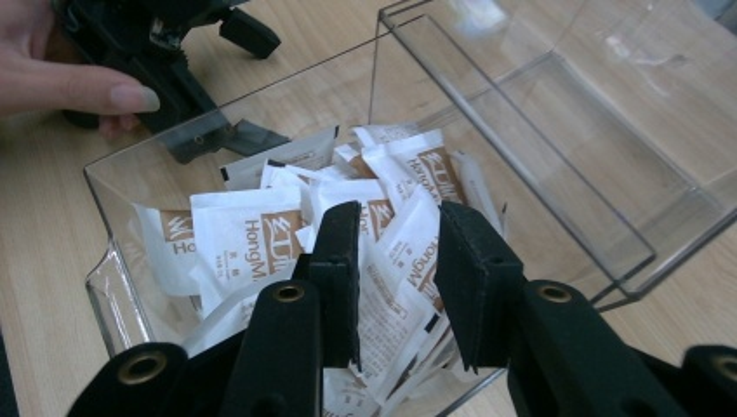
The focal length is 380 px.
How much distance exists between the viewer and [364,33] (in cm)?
32.3

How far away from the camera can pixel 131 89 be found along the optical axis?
7.50 inches

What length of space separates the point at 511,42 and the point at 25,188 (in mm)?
380

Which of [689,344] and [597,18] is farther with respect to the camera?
[597,18]

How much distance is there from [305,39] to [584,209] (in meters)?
0.264

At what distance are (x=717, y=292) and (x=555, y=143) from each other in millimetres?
139

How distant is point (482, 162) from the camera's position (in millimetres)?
195

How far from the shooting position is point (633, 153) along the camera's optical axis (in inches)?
11.10

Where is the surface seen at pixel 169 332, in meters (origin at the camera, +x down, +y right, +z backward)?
(0.048, -0.076, -0.145)

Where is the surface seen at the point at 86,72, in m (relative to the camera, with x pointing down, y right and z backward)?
(-0.067, -0.138, -0.183)

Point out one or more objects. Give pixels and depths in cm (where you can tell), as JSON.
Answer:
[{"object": "white sachet", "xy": [391, 294], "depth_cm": 16.8}, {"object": "clear plastic box", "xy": [557, 209]}]

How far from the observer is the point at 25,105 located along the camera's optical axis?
0.602 ft

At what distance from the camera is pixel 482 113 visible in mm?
156

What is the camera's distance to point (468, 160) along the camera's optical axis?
186mm

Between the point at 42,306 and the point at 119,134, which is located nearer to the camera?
the point at 42,306

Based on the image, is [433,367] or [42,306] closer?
[433,367]

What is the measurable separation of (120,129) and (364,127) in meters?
0.161

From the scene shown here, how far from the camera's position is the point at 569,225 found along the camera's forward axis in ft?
0.432
